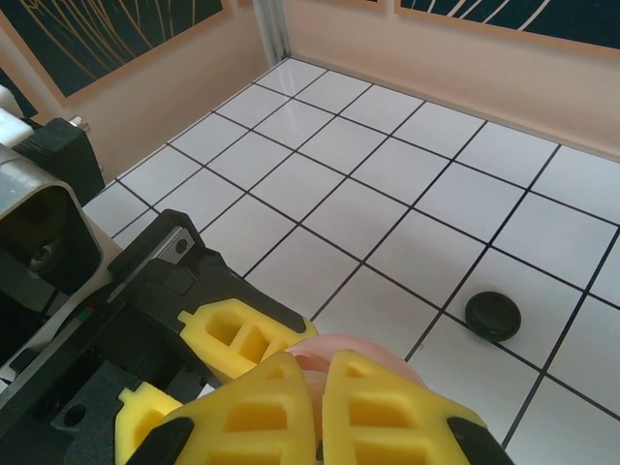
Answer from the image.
**how far point column 495, row 255 from point column 272, row 202
Measure in centimetres.**
28 cm

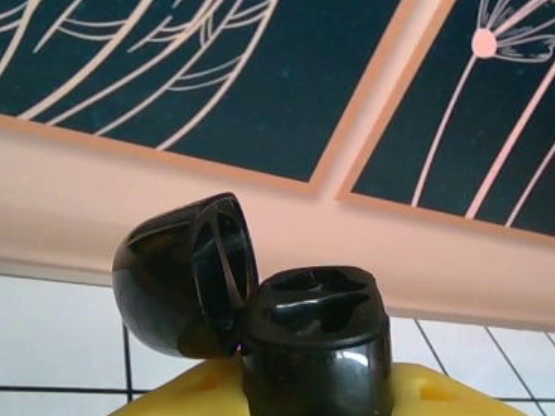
**how far point column 346, row 283 from point column 418, row 353
Measure in centimetres.**
51 cm

